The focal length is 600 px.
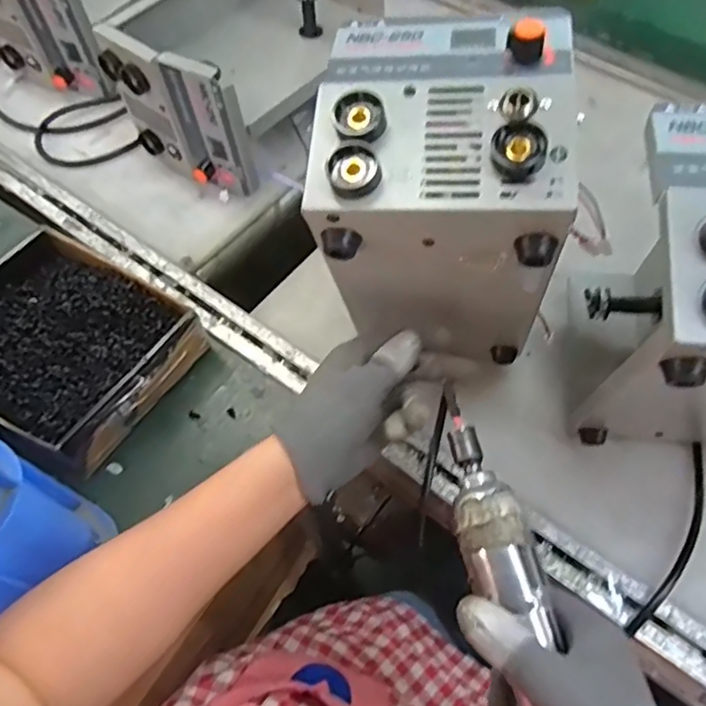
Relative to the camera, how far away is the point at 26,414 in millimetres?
525

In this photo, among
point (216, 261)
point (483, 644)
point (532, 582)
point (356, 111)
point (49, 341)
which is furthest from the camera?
point (216, 261)

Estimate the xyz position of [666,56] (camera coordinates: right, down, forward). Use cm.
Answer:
(43.0, -40.5, 80.1)

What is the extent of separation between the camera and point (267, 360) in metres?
0.610

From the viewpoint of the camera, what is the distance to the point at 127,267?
26.81 inches

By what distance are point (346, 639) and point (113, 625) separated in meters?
0.311

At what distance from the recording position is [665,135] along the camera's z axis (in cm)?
34.6

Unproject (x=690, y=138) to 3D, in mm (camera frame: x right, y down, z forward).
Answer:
(199, -127, 343)

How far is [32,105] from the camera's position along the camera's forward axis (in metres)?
0.827

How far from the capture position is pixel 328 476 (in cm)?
38.9

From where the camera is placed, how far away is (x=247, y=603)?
38.08 inches

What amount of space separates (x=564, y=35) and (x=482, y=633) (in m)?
0.355

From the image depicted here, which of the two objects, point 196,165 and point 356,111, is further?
point 196,165

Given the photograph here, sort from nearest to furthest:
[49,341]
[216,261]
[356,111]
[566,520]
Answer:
1. [356,111]
2. [566,520]
3. [49,341]
4. [216,261]

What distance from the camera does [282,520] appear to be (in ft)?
1.264

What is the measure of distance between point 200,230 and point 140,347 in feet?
0.596

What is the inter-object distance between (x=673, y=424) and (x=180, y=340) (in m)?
0.453

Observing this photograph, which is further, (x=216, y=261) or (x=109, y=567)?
(x=216, y=261)

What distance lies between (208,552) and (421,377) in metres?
0.179

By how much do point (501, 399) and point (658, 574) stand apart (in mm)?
205

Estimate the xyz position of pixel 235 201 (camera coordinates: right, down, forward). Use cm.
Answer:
(-13.7, -17.8, 72.1)

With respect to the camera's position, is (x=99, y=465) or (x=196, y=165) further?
(x=196, y=165)

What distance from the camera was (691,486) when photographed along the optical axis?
1.677 ft
